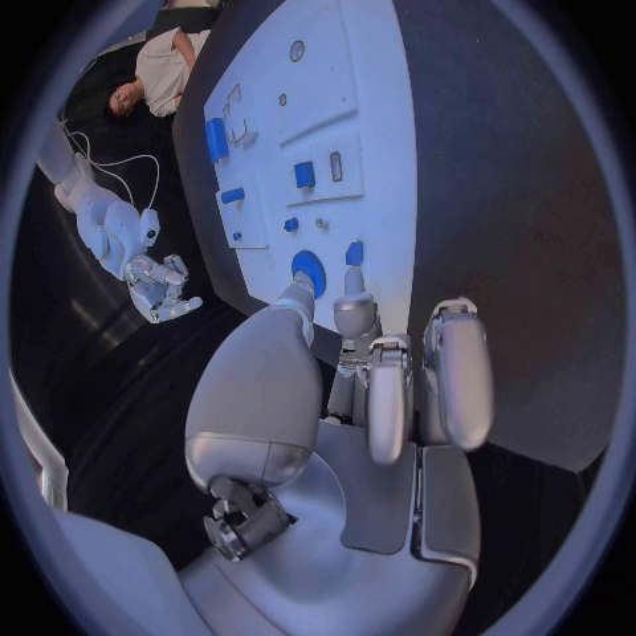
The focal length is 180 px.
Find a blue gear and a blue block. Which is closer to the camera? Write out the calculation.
Blue gear: at (305, 261), depth ≈ 24.8 cm
Blue block: at (217, 139), depth ≈ 22.4 cm
Compare the depths: 22.4 < 24.8
Closer to the camera: blue block
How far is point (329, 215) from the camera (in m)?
0.20
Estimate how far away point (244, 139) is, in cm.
20.2
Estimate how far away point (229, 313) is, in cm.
104.3
